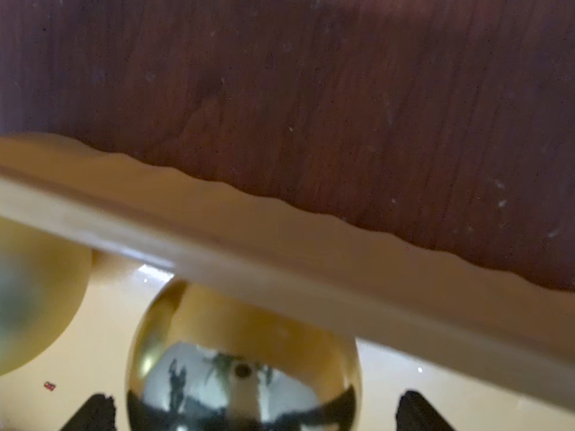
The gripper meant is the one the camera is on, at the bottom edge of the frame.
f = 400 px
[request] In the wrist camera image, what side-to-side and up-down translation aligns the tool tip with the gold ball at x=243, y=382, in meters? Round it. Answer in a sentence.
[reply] That's 0.00 m to the left and 0.02 m up.
